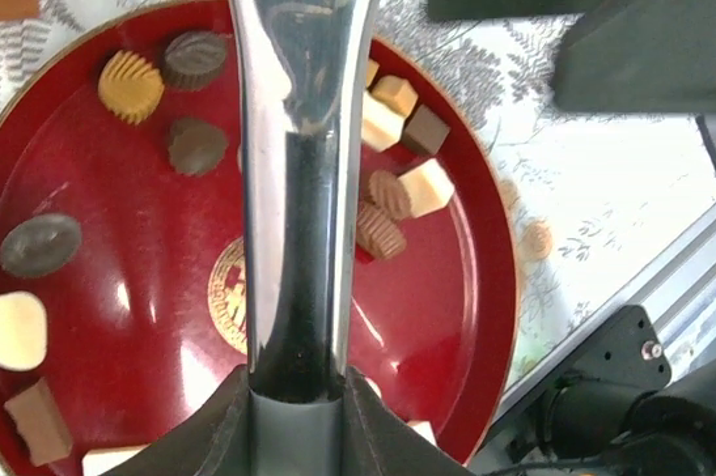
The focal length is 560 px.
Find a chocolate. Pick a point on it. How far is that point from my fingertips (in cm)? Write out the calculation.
Where the fingertips would meet: at (298, 378), depth ≈ 14.9 cm
Chocolate: at (194, 62), depth ≈ 27.8 cm
Forward = object depth - fingertip depth = 27.8 - 14.9 = 12.9 cm
Right of the fingertips ≈ -5.4 cm
Down from the fingertips ≈ -14.0 cm
Straight-line distance = √(forward² + right² + down²) = √(12.9² + (-5.4)² + (-14.0)²) = 19.8 cm
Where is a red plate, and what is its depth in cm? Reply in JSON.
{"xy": [139, 300], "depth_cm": 28.3}
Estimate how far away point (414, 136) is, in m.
0.323
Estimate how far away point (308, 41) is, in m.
0.086
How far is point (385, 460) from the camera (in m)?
0.086
